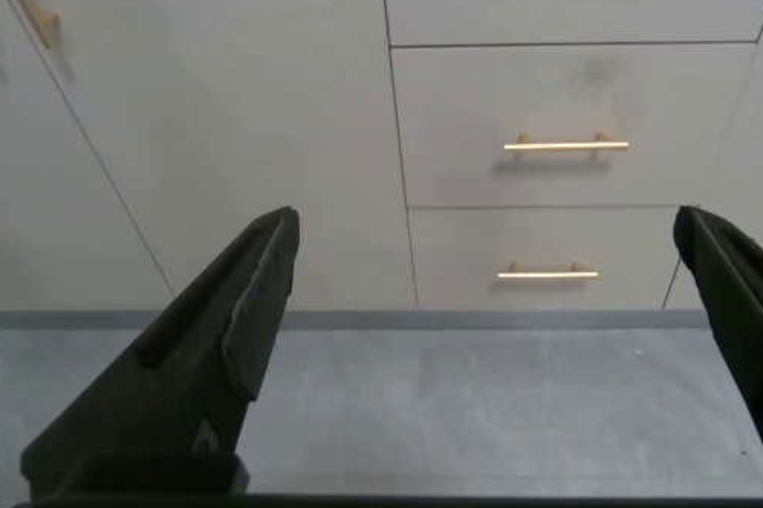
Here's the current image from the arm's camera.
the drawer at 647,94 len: 0.392 metres
